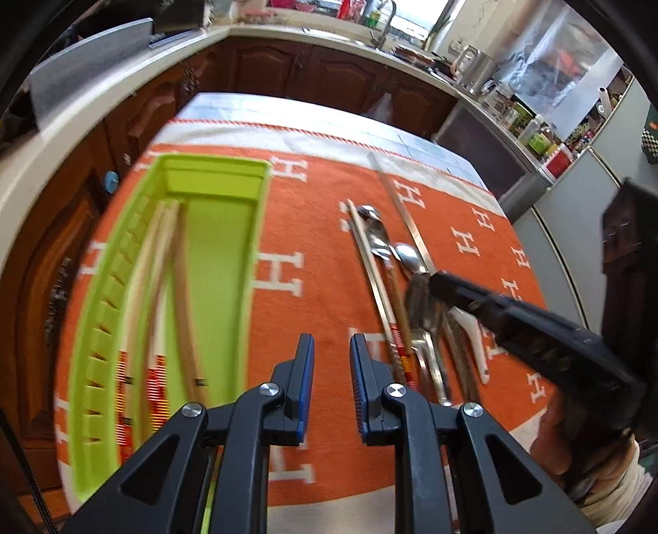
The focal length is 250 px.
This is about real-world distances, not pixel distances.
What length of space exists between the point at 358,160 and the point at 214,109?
0.880 feet

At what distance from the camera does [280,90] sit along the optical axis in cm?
85.7

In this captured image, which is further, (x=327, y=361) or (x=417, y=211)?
(x=417, y=211)

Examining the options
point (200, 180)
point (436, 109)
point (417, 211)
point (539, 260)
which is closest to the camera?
point (200, 180)

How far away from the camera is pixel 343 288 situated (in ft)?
0.751

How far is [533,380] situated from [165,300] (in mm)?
444

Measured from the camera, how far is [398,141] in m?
0.444

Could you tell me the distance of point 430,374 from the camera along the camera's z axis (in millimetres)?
206

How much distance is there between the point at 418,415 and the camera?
0.065 metres

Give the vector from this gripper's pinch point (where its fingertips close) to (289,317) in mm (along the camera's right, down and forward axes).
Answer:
(-30, -4, 70)

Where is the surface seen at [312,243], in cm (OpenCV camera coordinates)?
(-1.4, -3.5, 24.4)

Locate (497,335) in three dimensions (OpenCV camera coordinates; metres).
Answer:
(0.076, 0.025, 0.093)

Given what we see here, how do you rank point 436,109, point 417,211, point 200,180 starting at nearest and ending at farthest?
1. point 200,180
2. point 417,211
3. point 436,109

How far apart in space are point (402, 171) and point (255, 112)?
0.271m

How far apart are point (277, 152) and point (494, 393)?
40.1 centimetres

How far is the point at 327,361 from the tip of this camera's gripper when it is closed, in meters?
0.068

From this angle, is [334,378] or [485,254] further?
[485,254]

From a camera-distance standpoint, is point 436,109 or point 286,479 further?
point 436,109

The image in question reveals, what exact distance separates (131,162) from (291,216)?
376mm

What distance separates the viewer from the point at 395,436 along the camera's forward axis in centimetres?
6.5

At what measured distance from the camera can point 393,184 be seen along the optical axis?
0.340 m

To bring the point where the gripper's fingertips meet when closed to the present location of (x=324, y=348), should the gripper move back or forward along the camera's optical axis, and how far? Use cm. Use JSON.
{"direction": "forward", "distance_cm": 6.6}

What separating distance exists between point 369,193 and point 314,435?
0.912 ft

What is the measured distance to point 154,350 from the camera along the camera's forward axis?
0.146 metres

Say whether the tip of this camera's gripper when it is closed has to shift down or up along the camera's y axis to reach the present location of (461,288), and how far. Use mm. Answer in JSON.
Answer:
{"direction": "up", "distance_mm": 29}

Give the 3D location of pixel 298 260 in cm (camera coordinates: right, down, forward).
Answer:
(-2.6, -1.7, 22.9)

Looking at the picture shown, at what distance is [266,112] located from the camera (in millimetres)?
362
